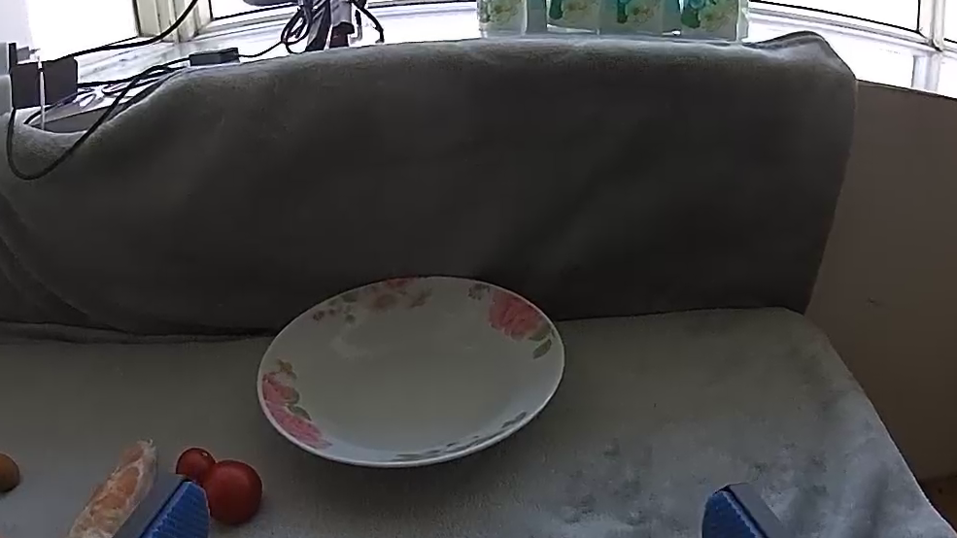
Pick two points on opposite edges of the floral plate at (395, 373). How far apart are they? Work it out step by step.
Real span ≈ 17.8 cm
Edges: (258, 385), (563, 358)
Span in pixels = √((563 - 258)² + (385 - 358)²) = 306 px
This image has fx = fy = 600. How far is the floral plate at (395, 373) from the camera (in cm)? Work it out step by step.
Depth = focal length · real span / span in pixels = 600 · 17.8 / 306 = 34.9 cm
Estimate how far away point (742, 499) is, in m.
0.094
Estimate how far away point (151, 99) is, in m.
0.336
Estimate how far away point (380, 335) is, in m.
0.401
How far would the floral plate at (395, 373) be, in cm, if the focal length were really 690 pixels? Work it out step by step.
Depth = focal length · real span / span in pixels = 690 · 17.8 / 306 = 40.1 cm
